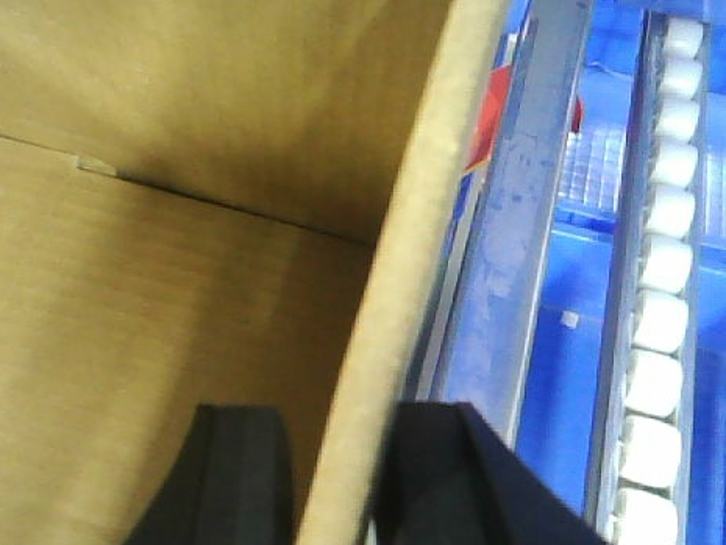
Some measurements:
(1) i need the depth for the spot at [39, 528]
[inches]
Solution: Around 10.4 inches.
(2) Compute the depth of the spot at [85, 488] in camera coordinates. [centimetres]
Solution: Depth: 27.1 centimetres.
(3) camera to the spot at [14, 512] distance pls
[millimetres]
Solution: Close to 264 millimetres.
